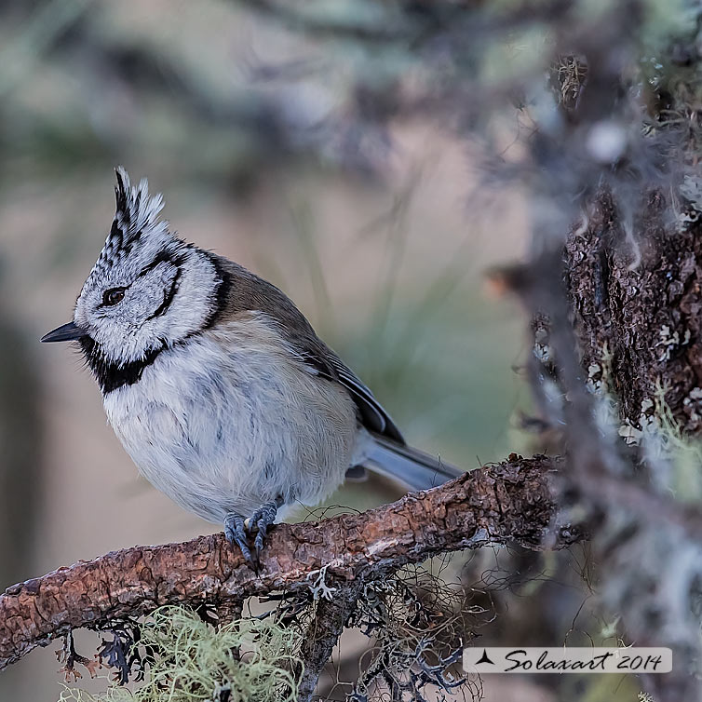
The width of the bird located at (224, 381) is 4.7cm.
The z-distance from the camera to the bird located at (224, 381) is 28.2cm.
